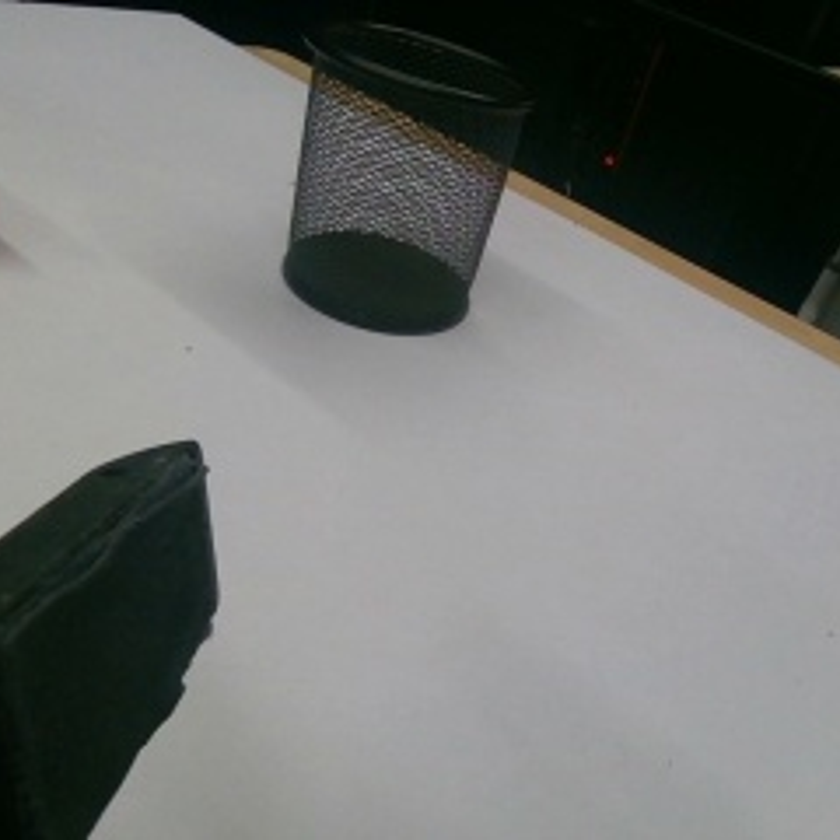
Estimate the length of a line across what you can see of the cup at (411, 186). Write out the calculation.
Physical size ≈ 7.7 cm
Edge pixels: (303, 153), (494, 212)
Size in pixels = sqrt((494 - 303)^2 + (212 - 153)^2) = 200 px
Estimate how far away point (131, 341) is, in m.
0.258
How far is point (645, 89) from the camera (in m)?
2.004
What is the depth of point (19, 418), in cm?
21.6
